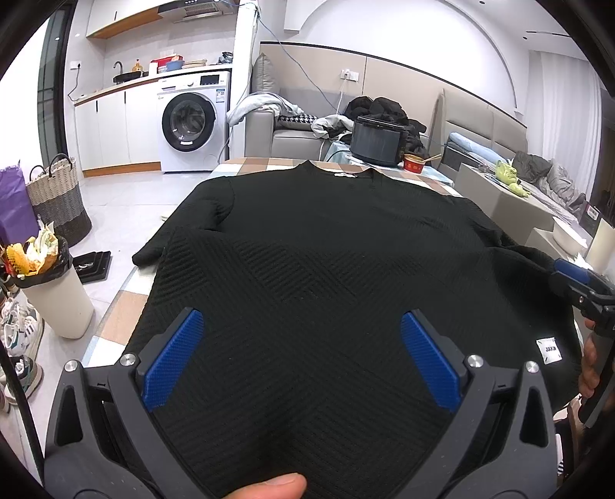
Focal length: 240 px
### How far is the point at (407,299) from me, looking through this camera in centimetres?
roughly 27.5 cm

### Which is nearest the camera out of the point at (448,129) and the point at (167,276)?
the point at (167,276)

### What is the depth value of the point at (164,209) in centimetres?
roughly 144.1 cm

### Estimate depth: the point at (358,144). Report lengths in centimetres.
roughly 123.3 cm

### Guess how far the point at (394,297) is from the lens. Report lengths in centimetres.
roughly 27.3 cm

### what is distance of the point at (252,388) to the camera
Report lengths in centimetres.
roughly 16.9 cm

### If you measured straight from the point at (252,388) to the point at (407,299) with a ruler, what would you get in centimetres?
roughly 21.1 cm

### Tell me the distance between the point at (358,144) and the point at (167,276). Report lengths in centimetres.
roughly 125.1 cm

